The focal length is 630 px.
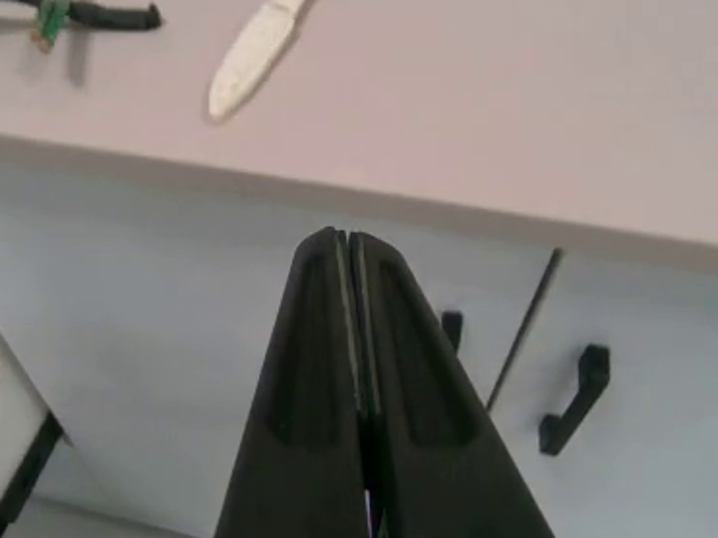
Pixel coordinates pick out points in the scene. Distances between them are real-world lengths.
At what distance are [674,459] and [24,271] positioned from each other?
464 millimetres

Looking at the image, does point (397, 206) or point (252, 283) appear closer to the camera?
point (397, 206)

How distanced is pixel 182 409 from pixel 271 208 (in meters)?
0.288

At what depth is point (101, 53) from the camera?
0.329m

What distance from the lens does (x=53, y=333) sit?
45.2 cm

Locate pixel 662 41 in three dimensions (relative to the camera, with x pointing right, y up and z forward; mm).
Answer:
(174, 131, 378)

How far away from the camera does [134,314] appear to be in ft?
1.336

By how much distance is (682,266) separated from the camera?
28.5 cm

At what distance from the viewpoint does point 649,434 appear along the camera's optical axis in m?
0.435

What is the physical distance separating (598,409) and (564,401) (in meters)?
0.023

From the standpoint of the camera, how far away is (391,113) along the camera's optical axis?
0.310 meters

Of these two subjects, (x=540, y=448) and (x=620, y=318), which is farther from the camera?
(x=540, y=448)

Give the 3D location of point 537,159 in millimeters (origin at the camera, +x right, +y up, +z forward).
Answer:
(80, 50, 295)

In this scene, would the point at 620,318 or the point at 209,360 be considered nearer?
the point at 620,318

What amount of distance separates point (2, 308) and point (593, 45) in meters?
0.428

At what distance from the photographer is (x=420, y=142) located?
0.973 feet

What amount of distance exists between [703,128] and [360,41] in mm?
180

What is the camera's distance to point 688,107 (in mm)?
333

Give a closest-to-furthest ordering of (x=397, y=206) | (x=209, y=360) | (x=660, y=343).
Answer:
(x=397, y=206) → (x=660, y=343) → (x=209, y=360)

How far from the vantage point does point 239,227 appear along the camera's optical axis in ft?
1.039

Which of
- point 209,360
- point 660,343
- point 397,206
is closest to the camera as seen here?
point 397,206

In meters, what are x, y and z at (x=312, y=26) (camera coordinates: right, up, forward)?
(-0.028, 0.140, 0.360)
